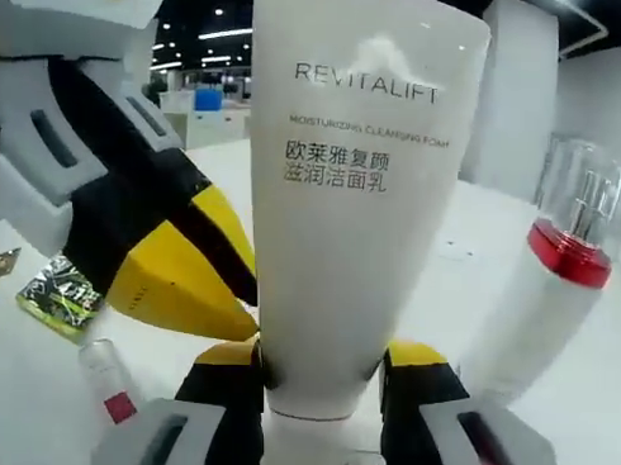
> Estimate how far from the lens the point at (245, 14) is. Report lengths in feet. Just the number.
11.2
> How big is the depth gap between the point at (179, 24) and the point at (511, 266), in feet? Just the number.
10.5
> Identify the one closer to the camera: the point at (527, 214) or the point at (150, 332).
point at (150, 332)
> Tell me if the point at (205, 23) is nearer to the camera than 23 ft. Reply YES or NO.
YES
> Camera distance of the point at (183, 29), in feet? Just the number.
12.2
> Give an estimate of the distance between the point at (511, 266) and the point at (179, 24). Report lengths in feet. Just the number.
19.3
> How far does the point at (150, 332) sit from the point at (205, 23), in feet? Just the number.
18.5
